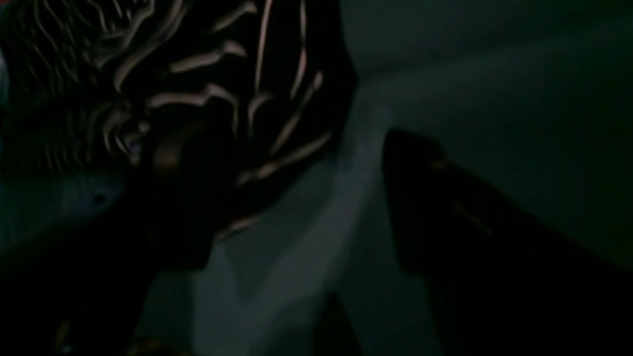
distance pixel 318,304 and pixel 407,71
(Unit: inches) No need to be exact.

5 in

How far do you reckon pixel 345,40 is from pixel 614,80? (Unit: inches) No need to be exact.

4 in

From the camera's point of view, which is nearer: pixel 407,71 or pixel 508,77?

Pixel 508,77

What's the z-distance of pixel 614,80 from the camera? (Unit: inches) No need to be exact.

5 in

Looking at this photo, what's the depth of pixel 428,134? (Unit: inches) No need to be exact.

6 in

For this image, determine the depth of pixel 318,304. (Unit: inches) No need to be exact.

7 in

